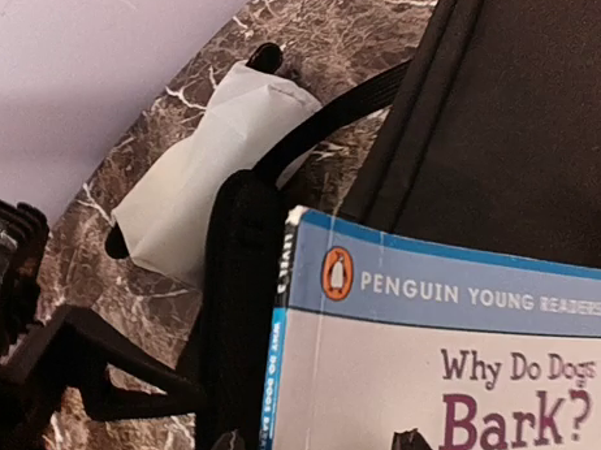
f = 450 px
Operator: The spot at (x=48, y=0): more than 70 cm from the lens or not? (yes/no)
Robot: no
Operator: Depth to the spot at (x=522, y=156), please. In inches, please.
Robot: 7.5 in
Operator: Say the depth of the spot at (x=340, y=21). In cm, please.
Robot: 39.8 cm
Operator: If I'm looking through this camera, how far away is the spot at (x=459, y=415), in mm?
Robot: 100 mm
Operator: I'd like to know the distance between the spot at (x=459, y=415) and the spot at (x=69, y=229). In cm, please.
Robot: 52.2 cm
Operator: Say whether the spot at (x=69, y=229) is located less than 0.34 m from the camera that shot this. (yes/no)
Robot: no
